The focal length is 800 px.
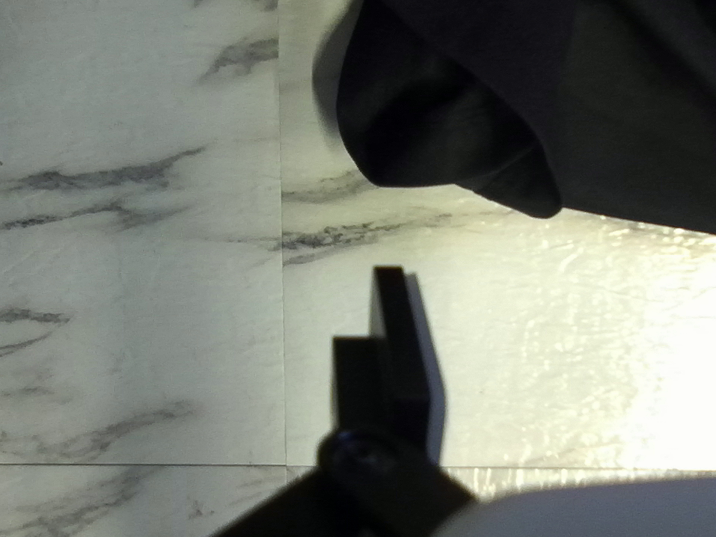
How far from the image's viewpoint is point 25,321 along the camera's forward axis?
0.335m

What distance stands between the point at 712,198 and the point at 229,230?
182 mm

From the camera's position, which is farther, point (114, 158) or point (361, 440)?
point (114, 158)

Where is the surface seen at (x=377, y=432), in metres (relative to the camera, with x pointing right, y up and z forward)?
(0.003, -0.022, 0.111)

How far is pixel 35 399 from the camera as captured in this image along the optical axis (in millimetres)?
342

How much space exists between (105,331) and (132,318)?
0.043ft

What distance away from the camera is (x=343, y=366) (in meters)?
0.132

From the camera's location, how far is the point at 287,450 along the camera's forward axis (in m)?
0.351

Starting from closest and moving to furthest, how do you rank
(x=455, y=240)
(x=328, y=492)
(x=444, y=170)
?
(x=328, y=492) < (x=444, y=170) < (x=455, y=240)

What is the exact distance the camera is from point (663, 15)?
0.307m

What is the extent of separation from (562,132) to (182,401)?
186 millimetres

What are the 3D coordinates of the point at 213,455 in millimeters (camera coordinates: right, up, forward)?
(-63, -81, 350)

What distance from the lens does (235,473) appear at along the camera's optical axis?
1.155ft

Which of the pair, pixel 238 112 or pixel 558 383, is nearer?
pixel 238 112

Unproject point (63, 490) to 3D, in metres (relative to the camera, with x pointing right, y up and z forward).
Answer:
(-0.130, -0.098, 0.351)

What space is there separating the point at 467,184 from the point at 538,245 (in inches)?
1.71

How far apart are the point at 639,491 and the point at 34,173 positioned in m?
0.293

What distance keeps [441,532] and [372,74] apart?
24.8 cm

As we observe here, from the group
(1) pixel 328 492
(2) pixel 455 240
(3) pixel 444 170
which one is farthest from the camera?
(2) pixel 455 240

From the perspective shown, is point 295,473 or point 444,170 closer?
point 444,170

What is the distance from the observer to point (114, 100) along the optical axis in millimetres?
318

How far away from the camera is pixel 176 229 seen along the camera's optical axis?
0.330 metres

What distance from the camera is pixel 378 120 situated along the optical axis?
0.313 meters
